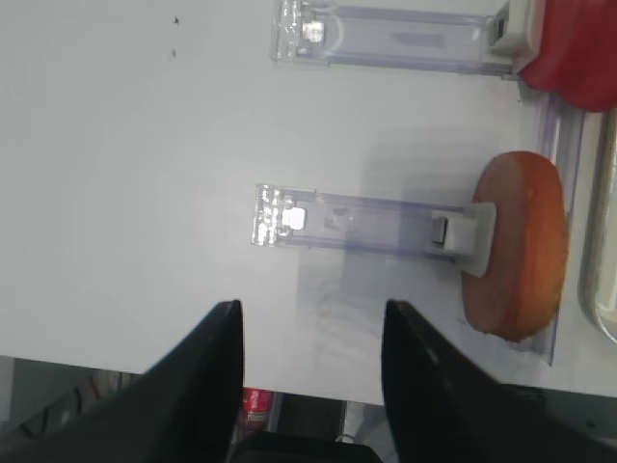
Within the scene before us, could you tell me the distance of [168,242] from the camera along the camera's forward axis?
30.0cm

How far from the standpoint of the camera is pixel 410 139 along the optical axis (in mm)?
290

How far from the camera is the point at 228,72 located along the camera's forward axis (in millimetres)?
296

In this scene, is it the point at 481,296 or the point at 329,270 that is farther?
the point at 329,270

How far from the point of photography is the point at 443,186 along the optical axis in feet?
0.95

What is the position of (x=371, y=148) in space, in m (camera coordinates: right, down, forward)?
(0.038, -0.038, 0.291)

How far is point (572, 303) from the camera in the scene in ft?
0.94

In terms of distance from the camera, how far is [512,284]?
7.84 inches

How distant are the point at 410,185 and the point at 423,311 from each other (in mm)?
78

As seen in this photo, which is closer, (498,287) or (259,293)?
(498,287)

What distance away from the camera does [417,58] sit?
11.34 inches

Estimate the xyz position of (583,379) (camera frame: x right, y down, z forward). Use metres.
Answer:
(0.166, 0.102, 0.288)

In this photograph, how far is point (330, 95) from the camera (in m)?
0.29

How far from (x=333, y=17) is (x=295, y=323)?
190 millimetres

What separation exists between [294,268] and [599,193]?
7.35 inches

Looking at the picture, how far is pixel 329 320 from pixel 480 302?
3.85 inches

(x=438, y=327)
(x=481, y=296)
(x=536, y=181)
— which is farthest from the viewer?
(x=438, y=327)
